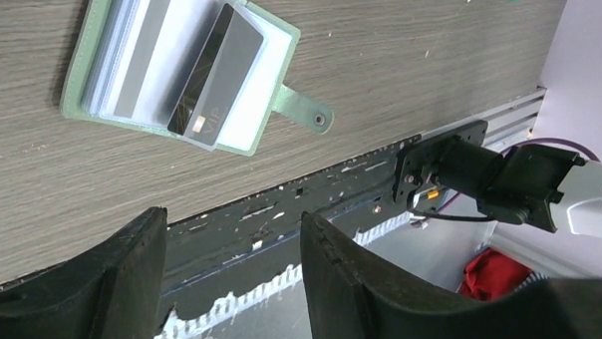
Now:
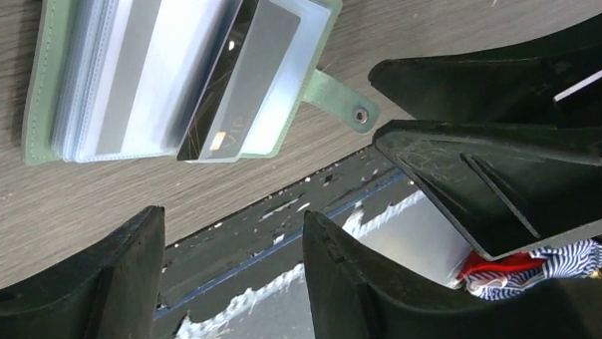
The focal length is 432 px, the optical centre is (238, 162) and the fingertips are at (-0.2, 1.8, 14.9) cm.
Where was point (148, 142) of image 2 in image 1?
[150, 112]
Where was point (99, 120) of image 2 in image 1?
[118, 87]
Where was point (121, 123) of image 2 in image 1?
[134, 93]
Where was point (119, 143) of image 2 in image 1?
[131, 109]
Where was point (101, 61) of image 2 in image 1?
[125, 39]
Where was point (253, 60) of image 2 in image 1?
[228, 59]
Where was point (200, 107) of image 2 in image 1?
[187, 88]
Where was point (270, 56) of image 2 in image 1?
[241, 60]
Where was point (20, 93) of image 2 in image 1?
[64, 62]
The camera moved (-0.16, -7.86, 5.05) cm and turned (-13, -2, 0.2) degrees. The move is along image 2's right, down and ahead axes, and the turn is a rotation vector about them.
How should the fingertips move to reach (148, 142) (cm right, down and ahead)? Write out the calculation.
In image 1: (150, 112)
Lens distortion: small
Corrected for the turn = (150, 112) rotated by (13, 2, -0.2) degrees = (161, 9)
Shift in y = 9 - 142 = -133 px
Pixels from centre = 9 - 162 = -153 px
Depth = (focal length × move down - pixels from centre × move ahead) / shift = (432 × (-7.86) - (-153) × 5.05) / (-133) = (-3395.52 - (-772.65)) / (-133) = -2622.87 / (-133) = 19.7 cm
Right of the camera = (x - centre x) × depth / focal length = (148 - 238) × 19.7 / 432 = -4.1 cm
Down from the camera = (y - centre y) × depth / focal length = (142 - 162) × 19.7 / 432 = -0.9 cm
From the fingertips = (right, down, depth) - fingertips = (-4.1, -0.9, 19.7) - (-0.2, 1.8, 14.9) = (-3.9, -2.7, 4.8) cm
If I closed now, would that point be between the fingertips? no
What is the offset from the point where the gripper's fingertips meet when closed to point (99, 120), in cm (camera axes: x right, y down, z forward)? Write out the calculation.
In image 1: (118, 87)
Lens distortion: small
Corrected for the turn = (118, 87) rotated by (13, 2, -0.2) degrees = (126, -18)
Shift in y = -18 - 120 = -138 px
Pixels from centre = -18 - 162 = -180 px
Depth = (focal length × move down - pixels from centre × move ahead) / shift = (432 × (-7.86) - (-180) × 5.05) / (-138) = (-3395.52 - (-909)) / (-138) = -2486.52 / (-138) = 18.0 cm
Right of the camera = (x - centre x) × depth / focal length = (99 - 238) × 18.0 / 432 = -5.8 cm
Down from the camera = (y - centre y) × depth / focal length = (120 - 162) × 18.0 / 432 = -1.8 cm
From the fingertips = (right, down, depth) - fingertips = (-5.8, -1.8, 18.0) - (-0.2, 1.8, 14.9) = (-5.6, -3.6, 3.1) cm
If I closed now, would that point be between the fingertips? no
